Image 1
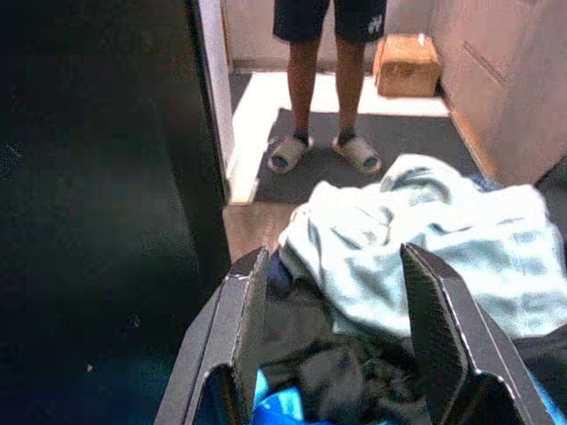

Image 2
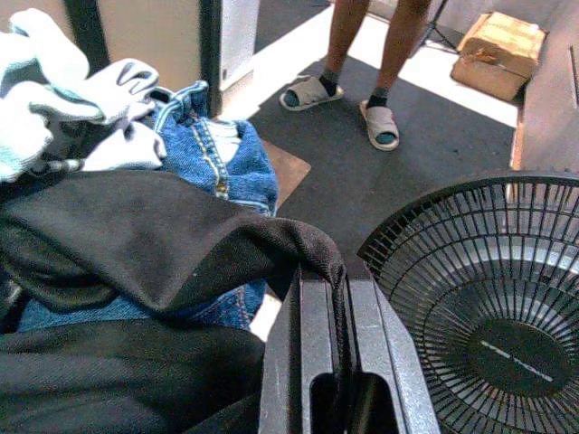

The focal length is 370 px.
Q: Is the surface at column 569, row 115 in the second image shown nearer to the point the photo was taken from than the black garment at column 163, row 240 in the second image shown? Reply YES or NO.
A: NO
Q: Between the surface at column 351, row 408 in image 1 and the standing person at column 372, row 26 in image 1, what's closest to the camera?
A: The surface at column 351, row 408 in image 1
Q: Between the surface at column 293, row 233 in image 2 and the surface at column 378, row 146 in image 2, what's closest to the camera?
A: The surface at column 293, row 233 in image 2
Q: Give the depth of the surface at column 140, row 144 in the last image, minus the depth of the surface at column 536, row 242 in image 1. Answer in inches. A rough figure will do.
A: -2 inches
